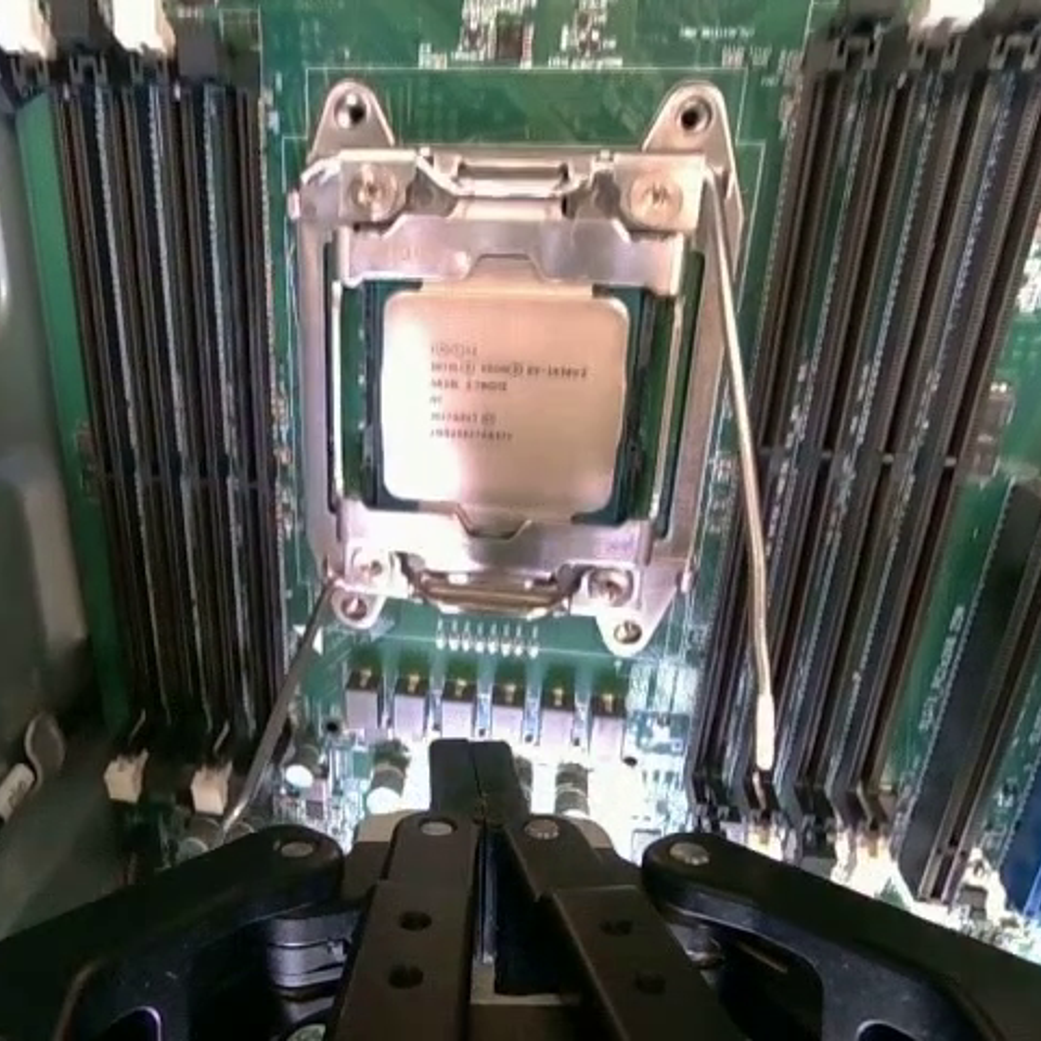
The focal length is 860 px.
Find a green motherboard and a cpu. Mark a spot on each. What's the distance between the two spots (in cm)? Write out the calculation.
Green motherboard: at (549, 68), depth ≈ 13.9 cm
Cpu: at (499, 400), depth ≈ 15.3 cm
Offset across the image ≈ 5.3 cm
Depth offset = 15.3 - 13.9 = 1.4 cm
Distance = sqrt(offset across the image^2 + depth offset^2) = sqrt(5.3^2 + 1.4^2) = 5.5 cm
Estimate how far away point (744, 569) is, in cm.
16.2
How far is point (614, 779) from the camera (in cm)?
19.0
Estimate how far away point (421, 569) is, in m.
0.174
